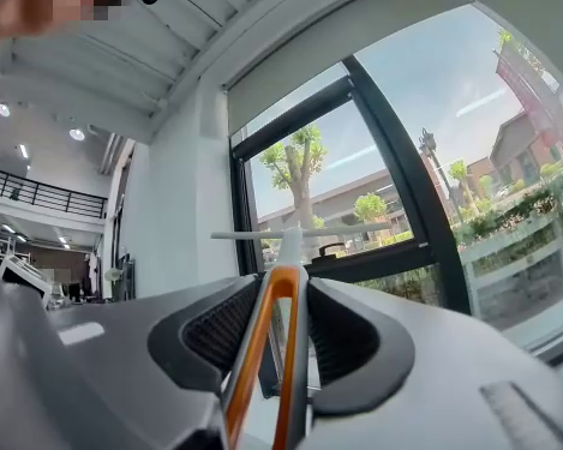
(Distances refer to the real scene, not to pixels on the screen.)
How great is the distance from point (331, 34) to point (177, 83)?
1.440 metres

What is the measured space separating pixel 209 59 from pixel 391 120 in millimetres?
1472

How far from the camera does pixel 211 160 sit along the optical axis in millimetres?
1021

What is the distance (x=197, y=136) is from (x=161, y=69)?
3.407 ft

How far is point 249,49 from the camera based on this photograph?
38.25 inches

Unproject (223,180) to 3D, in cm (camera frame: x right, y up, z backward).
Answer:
(-35.8, 26.6, -106.3)

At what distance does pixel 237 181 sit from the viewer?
1123mm

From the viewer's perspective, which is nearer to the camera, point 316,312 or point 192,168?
point 316,312

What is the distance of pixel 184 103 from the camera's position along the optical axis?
1.272 metres

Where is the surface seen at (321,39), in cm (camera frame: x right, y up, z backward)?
(24.6, 113.6, -74.1)

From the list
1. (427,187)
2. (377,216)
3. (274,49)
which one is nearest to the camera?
(427,187)

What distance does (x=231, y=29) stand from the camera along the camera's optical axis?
0.834 meters

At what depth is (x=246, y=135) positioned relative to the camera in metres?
1.142

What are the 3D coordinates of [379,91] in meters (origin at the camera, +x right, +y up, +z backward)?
(0.445, 0.575, -0.601)

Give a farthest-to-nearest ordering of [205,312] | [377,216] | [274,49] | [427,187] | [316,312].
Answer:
[274,49] → [377,216] → [427,187] → [316,312] → [205,312]

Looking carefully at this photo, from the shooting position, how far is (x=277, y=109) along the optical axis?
1.006 m

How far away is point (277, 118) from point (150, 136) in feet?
5.842

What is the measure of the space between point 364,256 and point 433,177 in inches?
16.44

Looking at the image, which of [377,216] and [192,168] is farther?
[192,168]

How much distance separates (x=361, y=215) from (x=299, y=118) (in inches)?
23.81

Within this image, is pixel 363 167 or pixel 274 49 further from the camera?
pixel 274 49

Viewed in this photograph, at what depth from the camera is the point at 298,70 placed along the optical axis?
0.830m

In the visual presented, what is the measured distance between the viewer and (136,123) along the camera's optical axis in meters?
1.533
